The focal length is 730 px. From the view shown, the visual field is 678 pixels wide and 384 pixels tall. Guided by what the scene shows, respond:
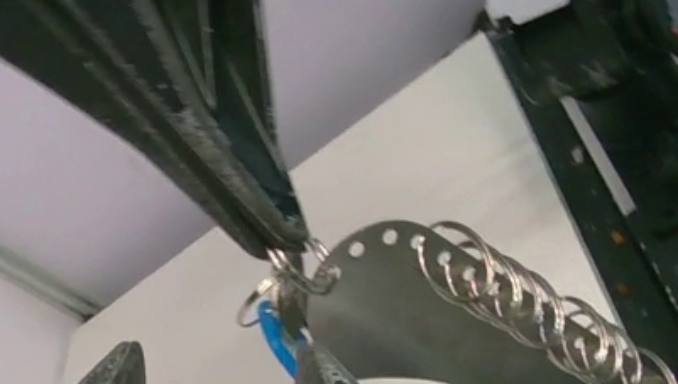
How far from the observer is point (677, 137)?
21.37 inches

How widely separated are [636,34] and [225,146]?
38.8cm

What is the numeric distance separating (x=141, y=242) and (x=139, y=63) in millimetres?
896

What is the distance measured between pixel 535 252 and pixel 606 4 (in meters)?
0.192

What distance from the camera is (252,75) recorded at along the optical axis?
19.5 cm

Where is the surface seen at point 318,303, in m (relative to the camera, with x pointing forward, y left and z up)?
(0.182, 0.006, -0.028)

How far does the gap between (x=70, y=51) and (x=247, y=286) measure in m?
0.665

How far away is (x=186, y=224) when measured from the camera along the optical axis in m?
1.002

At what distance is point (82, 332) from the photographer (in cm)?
100.7

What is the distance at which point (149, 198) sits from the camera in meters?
0.966

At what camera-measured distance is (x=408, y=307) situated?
0.195 metres

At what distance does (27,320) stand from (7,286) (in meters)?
0.058

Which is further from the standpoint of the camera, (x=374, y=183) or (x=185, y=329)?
(x=185, y=329)

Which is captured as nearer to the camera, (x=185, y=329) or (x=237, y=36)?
(x=237, y=36)

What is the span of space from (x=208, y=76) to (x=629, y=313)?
411mm

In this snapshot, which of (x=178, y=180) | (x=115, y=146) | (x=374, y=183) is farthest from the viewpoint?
(x=115, y=146)

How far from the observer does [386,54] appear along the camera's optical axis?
87.6cm

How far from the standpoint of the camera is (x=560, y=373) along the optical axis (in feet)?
0.718

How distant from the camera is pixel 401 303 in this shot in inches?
7.62

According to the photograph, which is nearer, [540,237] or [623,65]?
[623,65]

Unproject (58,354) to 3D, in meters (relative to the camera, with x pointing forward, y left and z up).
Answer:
(1.003, 0.413, -0.237)

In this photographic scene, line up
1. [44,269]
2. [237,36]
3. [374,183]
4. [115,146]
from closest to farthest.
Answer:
[237,36], [374,183], [115,146], [44,269]

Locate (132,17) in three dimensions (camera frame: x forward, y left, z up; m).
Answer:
(0.153, 0.044, 0.037)
